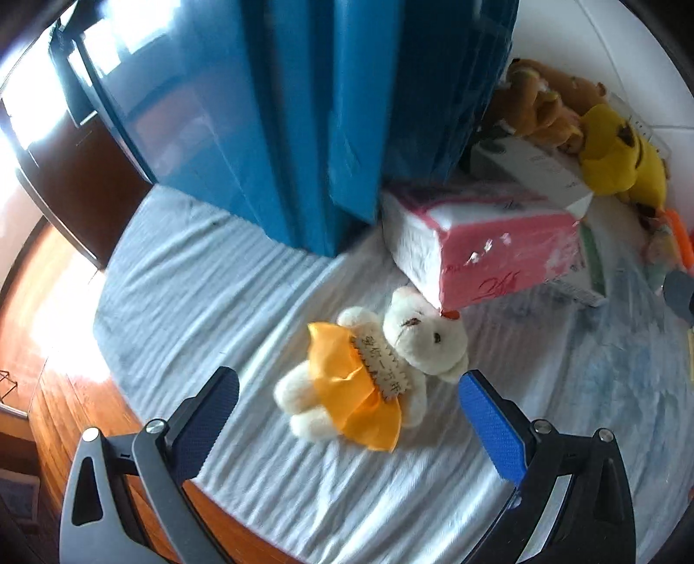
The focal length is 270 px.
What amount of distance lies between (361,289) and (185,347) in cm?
13.2

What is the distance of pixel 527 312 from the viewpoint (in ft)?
0.57

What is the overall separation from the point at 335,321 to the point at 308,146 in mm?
105

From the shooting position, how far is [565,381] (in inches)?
5.70

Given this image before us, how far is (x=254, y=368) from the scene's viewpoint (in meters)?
0.16

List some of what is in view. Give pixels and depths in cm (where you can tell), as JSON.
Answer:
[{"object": "big blue bin", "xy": [303, 121], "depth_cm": 9.7}, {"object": "pink tissue pack", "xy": [485, 242], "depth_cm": 12.3}, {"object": "wooden floor", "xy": [39, 347]}, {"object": "orange dress", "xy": [369, 369], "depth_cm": 13.1}]

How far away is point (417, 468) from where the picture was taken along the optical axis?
0.418 ft

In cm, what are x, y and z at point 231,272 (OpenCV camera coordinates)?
(-8.7, -1.5, 18.9)

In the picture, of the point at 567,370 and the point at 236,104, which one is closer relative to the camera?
the point at 236,104

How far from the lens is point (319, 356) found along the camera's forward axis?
5.30 inches

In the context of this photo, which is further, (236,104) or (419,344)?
(419,344)

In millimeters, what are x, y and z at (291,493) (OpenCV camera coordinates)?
(-32, 117, 121)

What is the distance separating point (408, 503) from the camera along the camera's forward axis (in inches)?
4.59

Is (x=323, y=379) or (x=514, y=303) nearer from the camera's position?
(x=323, y=379)

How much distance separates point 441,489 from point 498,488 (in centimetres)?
4.2

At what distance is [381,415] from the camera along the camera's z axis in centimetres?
12.6

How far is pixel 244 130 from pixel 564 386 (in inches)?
10.62

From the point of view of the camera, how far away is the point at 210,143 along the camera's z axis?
0.14 meters
